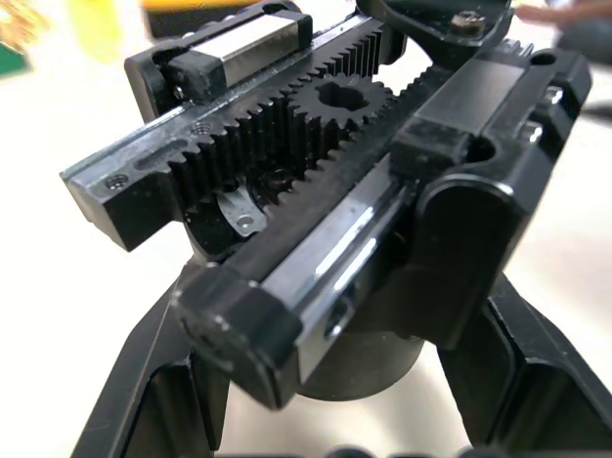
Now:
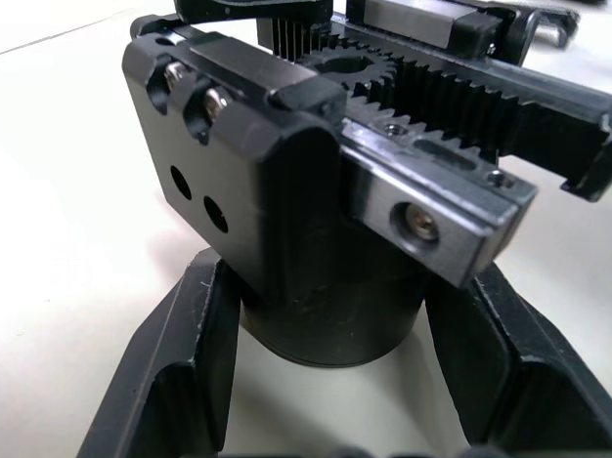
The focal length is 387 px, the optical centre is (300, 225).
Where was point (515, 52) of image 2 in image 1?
moved
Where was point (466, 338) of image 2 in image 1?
on the gripper
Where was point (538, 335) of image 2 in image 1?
on the gripper
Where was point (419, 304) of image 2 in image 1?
on the gripper
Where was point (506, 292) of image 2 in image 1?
on the gripper
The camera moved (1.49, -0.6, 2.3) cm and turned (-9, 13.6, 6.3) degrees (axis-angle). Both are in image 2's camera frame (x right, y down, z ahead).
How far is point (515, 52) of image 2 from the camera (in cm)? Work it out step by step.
Same point in image 1: it moved, so can't triangulate
Depth ≈ 6.5 cm
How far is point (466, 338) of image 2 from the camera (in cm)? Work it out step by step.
Same point in image 1: it moves with the camera, so can't triangulate
Depth ≈ 6.9 cm
